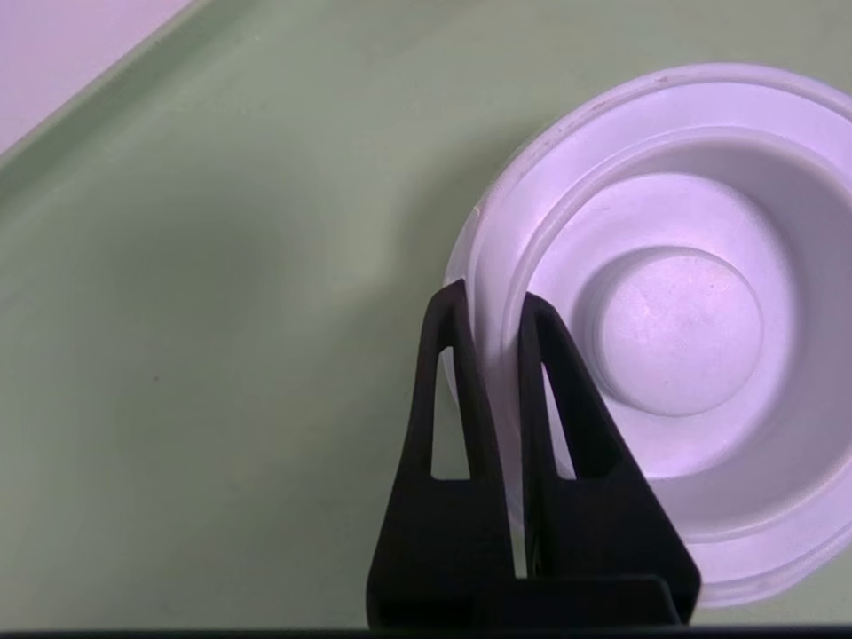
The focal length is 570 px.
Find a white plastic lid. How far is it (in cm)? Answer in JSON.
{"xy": [720, 216], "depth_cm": 16.8}
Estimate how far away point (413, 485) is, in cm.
9.8
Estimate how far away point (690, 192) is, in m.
0.166
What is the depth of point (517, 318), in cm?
15.2
